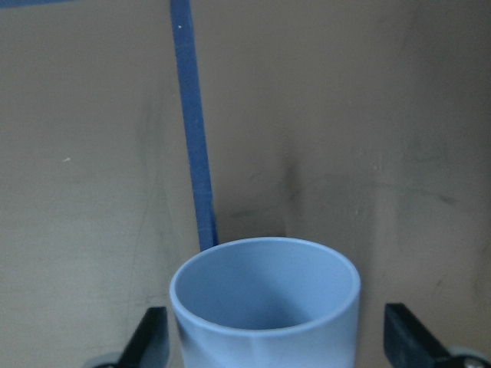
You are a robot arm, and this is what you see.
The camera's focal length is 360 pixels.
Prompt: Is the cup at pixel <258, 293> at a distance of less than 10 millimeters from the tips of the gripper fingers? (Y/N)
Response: N

